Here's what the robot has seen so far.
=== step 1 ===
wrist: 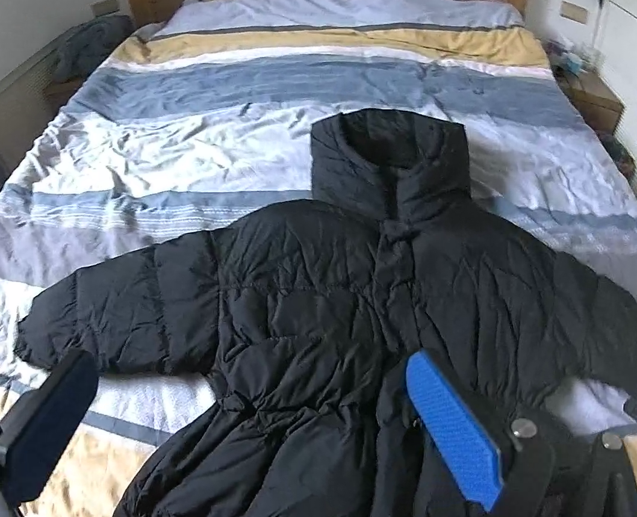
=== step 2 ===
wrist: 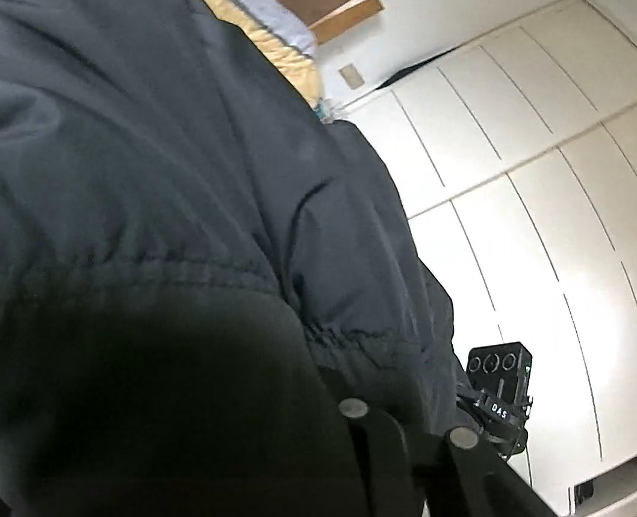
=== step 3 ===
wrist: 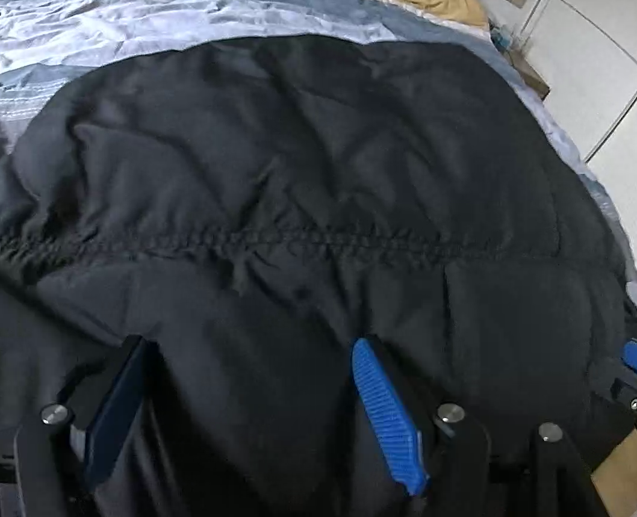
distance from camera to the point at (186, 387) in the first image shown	445 mm
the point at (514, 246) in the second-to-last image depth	1357 mm
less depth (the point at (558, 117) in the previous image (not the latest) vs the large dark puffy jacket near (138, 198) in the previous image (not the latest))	the large dark puffy jacket near (138, 198) in the previous image (not the latest)
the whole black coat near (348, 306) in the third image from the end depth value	498 mm
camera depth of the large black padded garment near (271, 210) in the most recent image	144 mm
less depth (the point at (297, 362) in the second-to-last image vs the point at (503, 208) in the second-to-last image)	the point at (297, 362) in the second-to-last image
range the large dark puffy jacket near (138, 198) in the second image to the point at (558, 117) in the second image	1802 mm
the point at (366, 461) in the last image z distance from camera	111 mm
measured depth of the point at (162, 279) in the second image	68 mm
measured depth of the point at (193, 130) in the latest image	158 mm
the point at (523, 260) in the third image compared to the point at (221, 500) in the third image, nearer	the point at (221, 500) in the third image
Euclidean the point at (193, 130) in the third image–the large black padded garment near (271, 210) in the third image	58 mm
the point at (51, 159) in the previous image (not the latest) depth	61 mm
